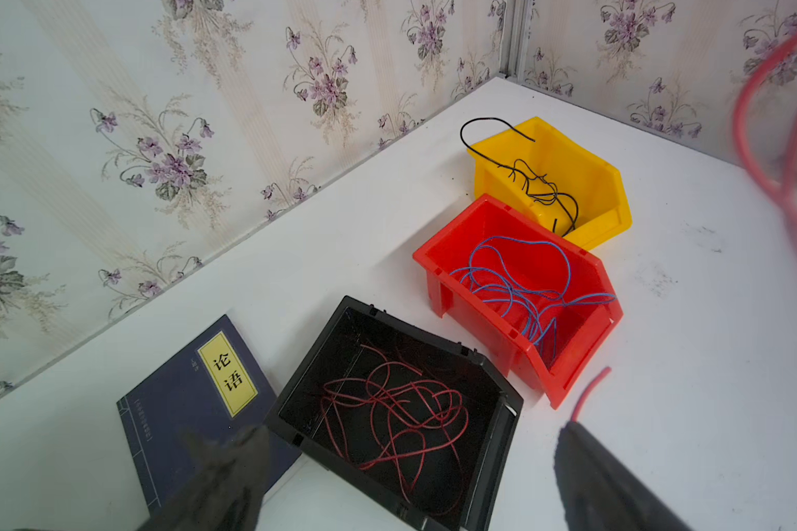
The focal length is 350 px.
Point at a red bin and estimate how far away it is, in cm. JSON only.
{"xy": [586, 322], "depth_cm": 33.1}
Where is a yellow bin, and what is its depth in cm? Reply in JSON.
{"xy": [555, 157], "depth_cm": 47.4}
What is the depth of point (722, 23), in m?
0.514
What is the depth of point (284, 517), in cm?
29.7
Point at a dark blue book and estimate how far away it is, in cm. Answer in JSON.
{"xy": [206, 394], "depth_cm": 35.8}
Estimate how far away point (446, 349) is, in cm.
29.3
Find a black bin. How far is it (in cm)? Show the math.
Position in the image: (492, 426)
Opposite edges: (310, 349), (501, 476)
Apparent size = √((501 - 310)² + (476 - 349)²) = 229 px
True size ≈ 18.2 cm
Depth = focal length · true size / apparent size = 350 · 18.2 / 229 = 27.8 cm
